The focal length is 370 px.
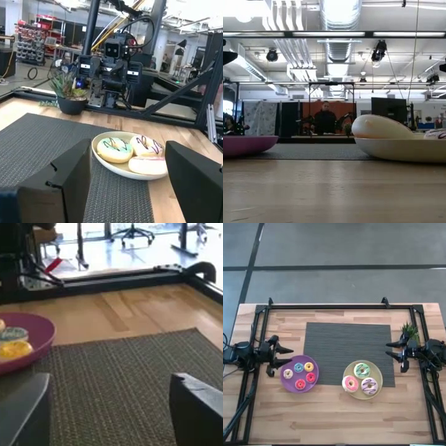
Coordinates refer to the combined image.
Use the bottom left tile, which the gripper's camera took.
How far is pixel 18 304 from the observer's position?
724 millimetres

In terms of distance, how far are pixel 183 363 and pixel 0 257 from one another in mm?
409

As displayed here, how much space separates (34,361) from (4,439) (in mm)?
439

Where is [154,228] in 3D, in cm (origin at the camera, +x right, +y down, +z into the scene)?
(52.9, -133.4, 474.1)

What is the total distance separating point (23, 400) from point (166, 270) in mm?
778

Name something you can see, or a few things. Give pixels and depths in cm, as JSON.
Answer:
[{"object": "purple plate", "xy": [38, 329], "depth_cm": 56.6}]

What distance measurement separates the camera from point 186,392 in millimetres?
97

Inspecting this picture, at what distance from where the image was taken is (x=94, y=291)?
0.771 metres

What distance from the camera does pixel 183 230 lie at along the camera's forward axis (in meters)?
4.670

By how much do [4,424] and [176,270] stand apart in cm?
78.2

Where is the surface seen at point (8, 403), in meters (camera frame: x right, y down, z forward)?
(-0.023, 0.016, 0.082)

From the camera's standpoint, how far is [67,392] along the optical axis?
43.2 centimetres

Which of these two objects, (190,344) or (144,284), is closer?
(190,344)

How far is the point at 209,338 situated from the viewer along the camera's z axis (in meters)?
0.556

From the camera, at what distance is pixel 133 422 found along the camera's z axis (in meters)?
0.379

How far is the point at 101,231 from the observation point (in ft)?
15.266

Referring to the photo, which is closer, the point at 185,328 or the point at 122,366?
the point at 122,366

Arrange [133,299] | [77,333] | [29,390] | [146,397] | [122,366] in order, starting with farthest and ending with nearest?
[133,299] → [77,333] → [122,366] → [146,397] → [29,390]
